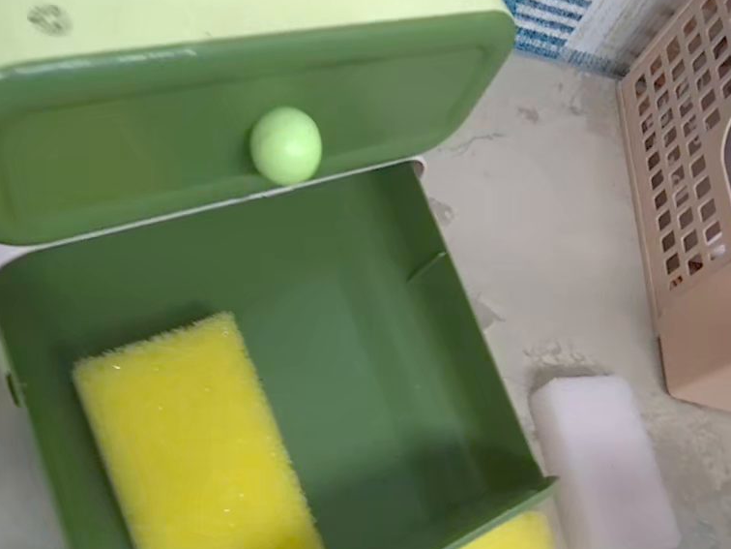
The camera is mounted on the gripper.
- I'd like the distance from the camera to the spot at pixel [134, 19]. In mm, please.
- Around 173 mm.
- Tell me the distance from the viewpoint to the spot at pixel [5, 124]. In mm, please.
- The spot at pixel [5, 124] sits about 163 mm away.
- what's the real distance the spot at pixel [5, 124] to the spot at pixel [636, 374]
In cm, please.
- I get 45.4 cm.
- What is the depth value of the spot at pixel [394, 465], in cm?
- Depth: 30.6 cm.
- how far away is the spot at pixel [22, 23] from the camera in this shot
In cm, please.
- Approximately 16.2 cm.
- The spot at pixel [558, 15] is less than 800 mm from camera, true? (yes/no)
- Yes
